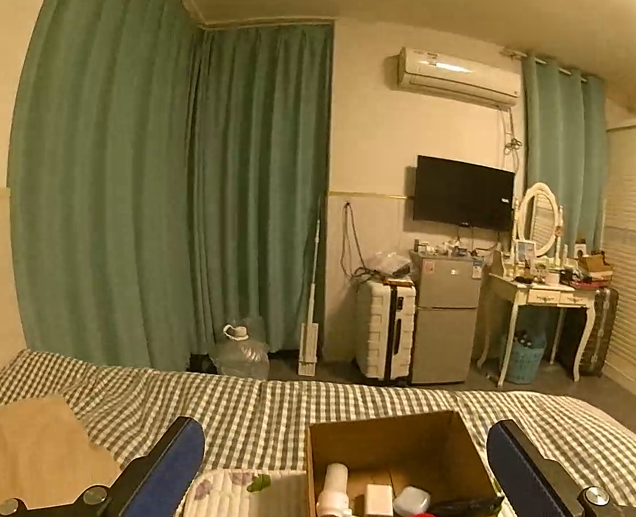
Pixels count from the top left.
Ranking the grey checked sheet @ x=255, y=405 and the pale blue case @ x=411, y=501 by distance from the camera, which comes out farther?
Comparing how far the grey checked sheet @ x=255, y=405 and the pale blue case @ x=411, y=501 are from the camera, the farther is the grey checked sheet.
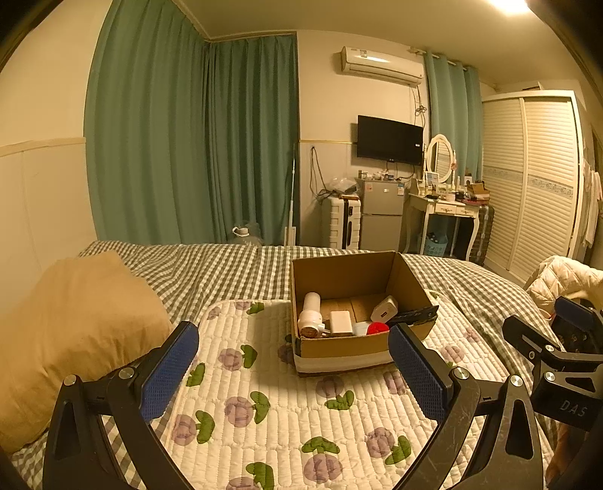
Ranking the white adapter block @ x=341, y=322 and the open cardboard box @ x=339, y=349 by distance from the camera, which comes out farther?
Comparing how far the white adapter block @ x=341, y=322 and the open cardboard box @ x=339, y=349 are from the camera, the farther is the white adapter block.
